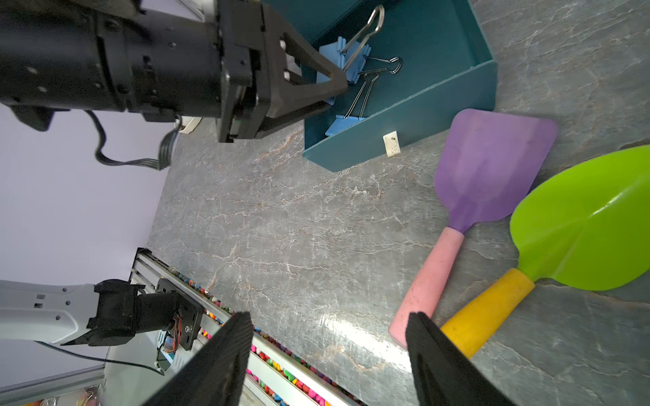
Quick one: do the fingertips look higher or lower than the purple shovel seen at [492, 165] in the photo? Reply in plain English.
In the photo, the fingertips appear lower than the purple shovel seen at [492, 165].
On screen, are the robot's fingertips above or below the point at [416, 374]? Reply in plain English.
The robot's fingertips appear above the point at [416, 374] in the 2D image.
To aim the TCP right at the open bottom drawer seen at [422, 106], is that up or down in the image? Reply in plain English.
The answer is up.
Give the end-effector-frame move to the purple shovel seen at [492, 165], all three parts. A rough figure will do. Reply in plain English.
5 inches right, 1 inch up and 5 inches forward in the hand's frame.
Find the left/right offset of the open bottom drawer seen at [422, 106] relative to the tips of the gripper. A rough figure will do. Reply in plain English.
3 inches right or so.
